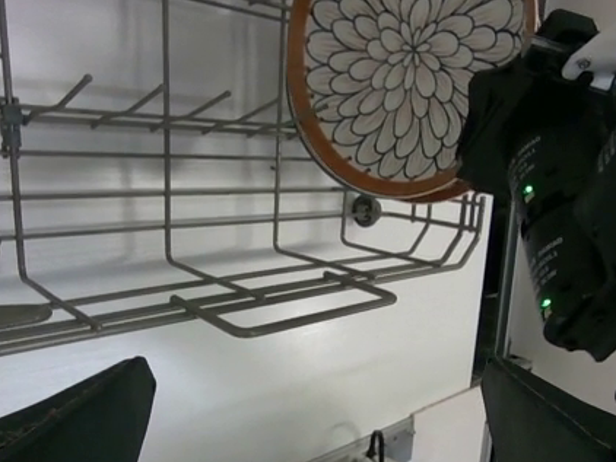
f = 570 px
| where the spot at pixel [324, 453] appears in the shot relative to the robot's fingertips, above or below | below |
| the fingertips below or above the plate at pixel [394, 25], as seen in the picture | below |
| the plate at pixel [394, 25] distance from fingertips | 13.7 inches |
